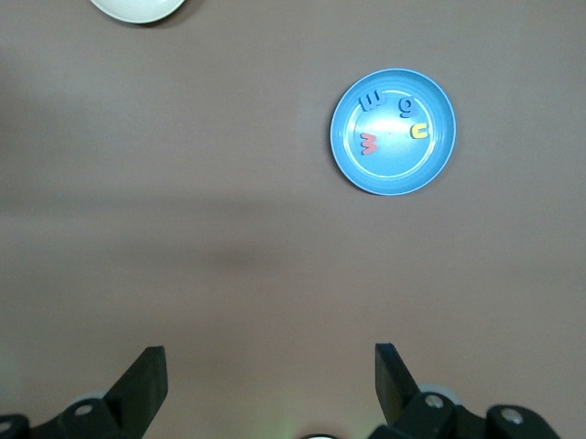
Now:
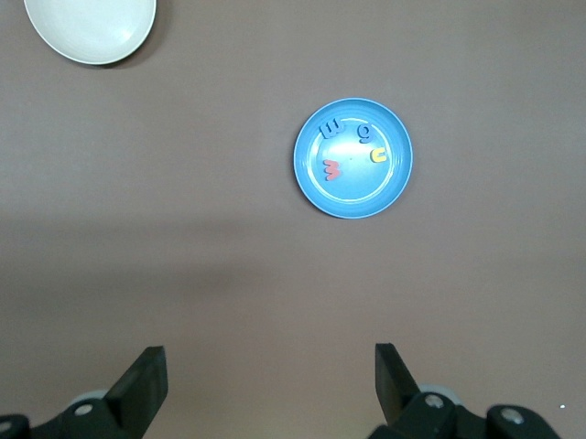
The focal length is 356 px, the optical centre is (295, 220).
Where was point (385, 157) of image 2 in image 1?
[426, 134]
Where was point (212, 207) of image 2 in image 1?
[245, 175]
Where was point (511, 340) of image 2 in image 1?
[542, 333]
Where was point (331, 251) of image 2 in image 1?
[362, 228]
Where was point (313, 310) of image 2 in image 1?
[339, 285]
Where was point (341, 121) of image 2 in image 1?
[382, 93]
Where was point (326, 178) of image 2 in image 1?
[362, 152]
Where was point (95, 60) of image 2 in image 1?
[136, 19]
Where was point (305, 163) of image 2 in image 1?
[342, 135]
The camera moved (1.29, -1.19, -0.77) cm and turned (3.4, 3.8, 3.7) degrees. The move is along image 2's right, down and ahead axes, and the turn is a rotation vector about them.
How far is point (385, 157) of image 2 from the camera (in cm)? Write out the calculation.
Match in image 1: (426, 134)
Lens distortion: small
Without the rotation = (426, 134) rotated by (-3.4, -3.8, -3.7) degrees = (393, 150)
Shift in x = 393 - 385 = 8 px, too small to triangulate
Depth ~ 59.9 cm
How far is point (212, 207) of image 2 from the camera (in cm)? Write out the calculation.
Match in image 1: (245, 175)
Lens distortion: small
Without the rotation = (245, 175) rotated by (-3.4, -3.8, -3.7) degrees = (219, 200)
Shift in x = 219 - 212 = 7 px, too small to triangulate
Depth ~ 61.0 cm
